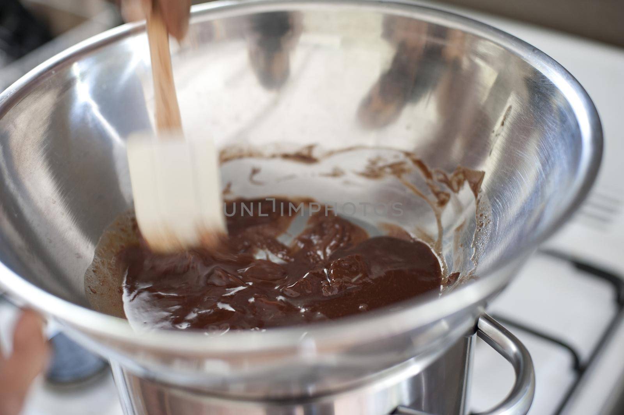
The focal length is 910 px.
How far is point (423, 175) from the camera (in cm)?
62.1
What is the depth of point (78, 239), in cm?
54.3
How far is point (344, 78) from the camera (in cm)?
63.0
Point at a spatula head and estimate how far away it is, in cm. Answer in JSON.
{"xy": [176, 191], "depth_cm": 54.1}
